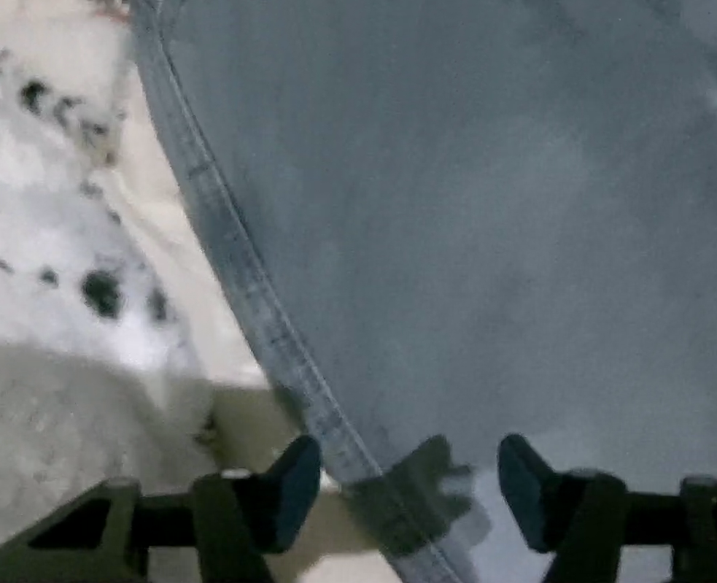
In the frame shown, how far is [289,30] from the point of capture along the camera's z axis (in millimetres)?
202

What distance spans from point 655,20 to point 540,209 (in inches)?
5.04

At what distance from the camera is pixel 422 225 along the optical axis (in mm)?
197

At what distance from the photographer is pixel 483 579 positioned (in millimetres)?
184

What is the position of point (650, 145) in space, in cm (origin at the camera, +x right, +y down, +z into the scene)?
(12.8, -6.6, 20.7)

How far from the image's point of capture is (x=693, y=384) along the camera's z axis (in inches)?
7.90

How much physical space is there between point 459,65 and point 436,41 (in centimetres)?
1.4

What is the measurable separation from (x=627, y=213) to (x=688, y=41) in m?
0.107

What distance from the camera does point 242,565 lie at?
6.8cm

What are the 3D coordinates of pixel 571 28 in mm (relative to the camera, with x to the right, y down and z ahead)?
(95, -122, 212)

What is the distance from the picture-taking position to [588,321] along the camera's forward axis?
19.8 cm

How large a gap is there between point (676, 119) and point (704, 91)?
0.096ft

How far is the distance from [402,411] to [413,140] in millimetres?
101

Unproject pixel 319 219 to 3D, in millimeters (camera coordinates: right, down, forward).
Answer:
(-14, -26, 195)

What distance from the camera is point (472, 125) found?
0.202 meters

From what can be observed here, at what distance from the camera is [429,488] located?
187 millimetres

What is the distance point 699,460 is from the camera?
7.77 inches

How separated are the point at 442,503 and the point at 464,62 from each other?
0.576ft
